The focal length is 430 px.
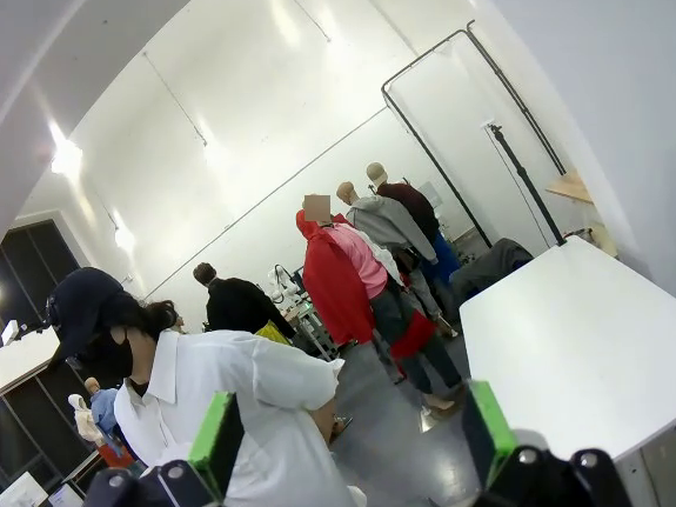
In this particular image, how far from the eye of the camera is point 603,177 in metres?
1.17

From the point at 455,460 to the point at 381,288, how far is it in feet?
3.55

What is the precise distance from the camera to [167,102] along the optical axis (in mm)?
5680

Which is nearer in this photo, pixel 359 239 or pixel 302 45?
pixel 359 239

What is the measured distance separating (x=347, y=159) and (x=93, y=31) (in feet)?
14.86

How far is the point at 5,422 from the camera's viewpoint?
17.653 ft

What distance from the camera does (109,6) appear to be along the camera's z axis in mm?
1253

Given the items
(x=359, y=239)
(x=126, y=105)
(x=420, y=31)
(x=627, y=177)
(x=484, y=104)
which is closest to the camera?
(x=627, y=177)

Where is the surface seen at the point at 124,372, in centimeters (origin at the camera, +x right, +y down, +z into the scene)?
(-46.3, 25.3, 80.9)

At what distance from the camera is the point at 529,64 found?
46.81 inches

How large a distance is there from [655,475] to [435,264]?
2520 mm

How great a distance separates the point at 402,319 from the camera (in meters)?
2.52

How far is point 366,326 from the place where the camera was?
7.939ft

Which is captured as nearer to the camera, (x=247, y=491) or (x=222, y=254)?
(x=247, y=491)

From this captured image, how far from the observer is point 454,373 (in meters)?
2.60

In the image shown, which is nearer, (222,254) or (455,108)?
(455,108)

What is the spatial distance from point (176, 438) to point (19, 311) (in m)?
6.87

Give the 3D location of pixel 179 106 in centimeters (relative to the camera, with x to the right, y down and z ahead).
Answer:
(-231.8, -217.6, 567.3)

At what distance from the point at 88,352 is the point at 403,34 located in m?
5.66

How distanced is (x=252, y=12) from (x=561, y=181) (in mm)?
4887

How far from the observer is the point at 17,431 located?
5.49 m

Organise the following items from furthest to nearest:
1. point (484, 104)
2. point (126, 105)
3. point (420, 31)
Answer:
point (126, 105) → point (420, 31) → point (484, 104)

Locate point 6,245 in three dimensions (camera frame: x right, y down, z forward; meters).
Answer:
(-5.938, -0.220, 5.938)
